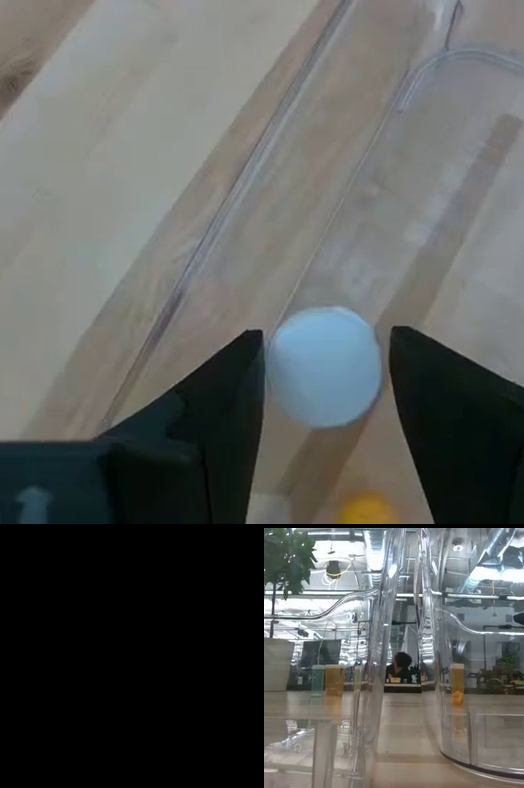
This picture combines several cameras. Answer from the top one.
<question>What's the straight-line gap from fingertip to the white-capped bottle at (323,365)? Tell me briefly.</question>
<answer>The white-capped bottle at (323,365) sits 0.9 cm from the gripper's fingertips.</answer>
